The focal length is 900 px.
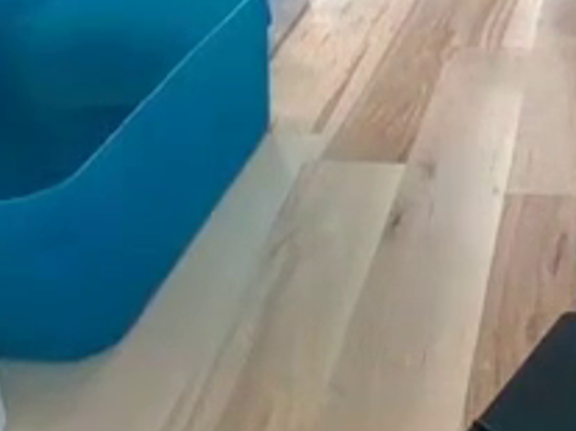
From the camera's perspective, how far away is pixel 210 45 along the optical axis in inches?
14.10

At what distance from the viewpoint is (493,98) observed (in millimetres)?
435

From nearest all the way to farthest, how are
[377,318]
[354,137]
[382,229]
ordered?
[377,318]
[382,229]
[354,137]

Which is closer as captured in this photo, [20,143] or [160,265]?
[160,265]

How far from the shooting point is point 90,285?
0.310 metres

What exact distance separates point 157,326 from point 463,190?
13.2 centimetres

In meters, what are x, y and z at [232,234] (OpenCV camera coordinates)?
(-0.020, 0.008, 0.373)

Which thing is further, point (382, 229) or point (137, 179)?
point (382, 229)

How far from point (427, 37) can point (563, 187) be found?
171 millimetres

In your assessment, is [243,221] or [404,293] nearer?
[404,293]

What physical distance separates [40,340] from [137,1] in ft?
0.611

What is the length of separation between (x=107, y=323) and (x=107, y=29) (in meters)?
0.181

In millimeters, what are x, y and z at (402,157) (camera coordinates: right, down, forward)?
(51, -26, 403)

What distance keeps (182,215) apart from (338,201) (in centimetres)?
6.3

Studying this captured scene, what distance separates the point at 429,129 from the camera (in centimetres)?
41.8

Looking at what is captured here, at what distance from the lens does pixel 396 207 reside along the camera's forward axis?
1.215 ft

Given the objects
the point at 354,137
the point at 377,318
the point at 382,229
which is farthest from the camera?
the point at 354,137

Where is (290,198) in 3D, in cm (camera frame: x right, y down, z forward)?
(0.3, -0.7, 38.8)

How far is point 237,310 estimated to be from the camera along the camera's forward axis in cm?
33.5

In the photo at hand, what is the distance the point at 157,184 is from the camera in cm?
33.5

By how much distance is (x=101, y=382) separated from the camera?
316 millimetres

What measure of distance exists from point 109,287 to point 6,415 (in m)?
0.048

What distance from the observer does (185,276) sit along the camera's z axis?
355 mm
